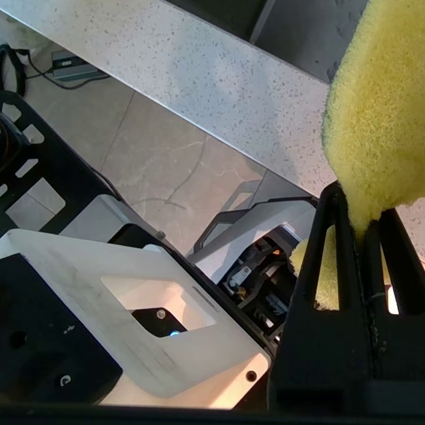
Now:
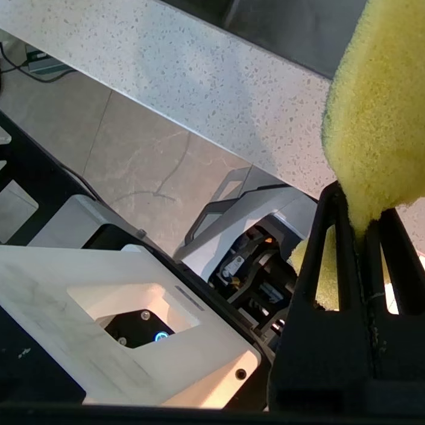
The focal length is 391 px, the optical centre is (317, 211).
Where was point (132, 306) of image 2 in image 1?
[150, 303]
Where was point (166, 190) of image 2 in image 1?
[177, 199]
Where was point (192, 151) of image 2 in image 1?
[206, 161]
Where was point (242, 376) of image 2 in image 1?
[252, 378]
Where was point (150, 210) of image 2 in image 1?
[160, 217]
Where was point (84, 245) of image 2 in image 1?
[108, 242]
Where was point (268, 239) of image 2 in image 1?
[276, 250]
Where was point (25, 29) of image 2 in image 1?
[67, 37]
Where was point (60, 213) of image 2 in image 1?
[86, 211]
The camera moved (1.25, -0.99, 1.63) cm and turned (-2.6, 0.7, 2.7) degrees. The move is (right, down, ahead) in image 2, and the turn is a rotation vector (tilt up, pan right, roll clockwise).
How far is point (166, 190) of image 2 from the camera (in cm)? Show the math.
In image 1: (177, 199)
Lens distortion: small
With the camera's turn undone = (177, 199) rotated by (2.6, -0.7, -2.7) degrees = (170, 188)
Parallax in x = 170 - 166 = 4 px, too small to triangulate
Estimated depth: about 130.8 cm
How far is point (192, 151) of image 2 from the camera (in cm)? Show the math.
In image 1: (206, 161)
Lens distortion: small
With the camera's turn undone = (206, 161) rotated by (2.6, -0.7, -2.7) degrees = (197, 148)
Parallax in x = 197 - 192 = 5 px, too small to triangulate
Estimated depth: about 129.3 cm
